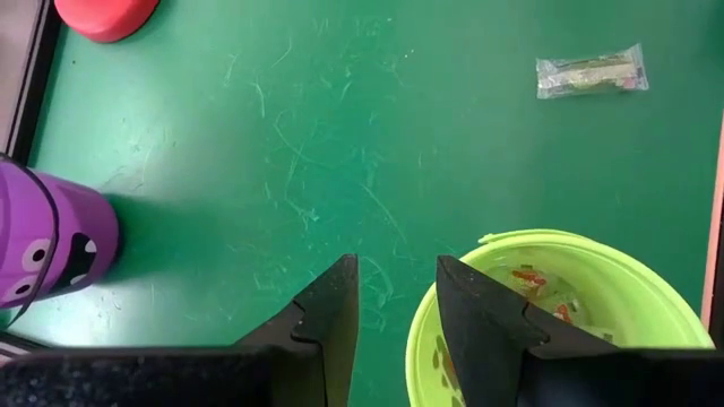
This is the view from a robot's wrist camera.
The side-to-side move that centers the gripper on the green cup located at 634,284 is thirteen centimetres right.
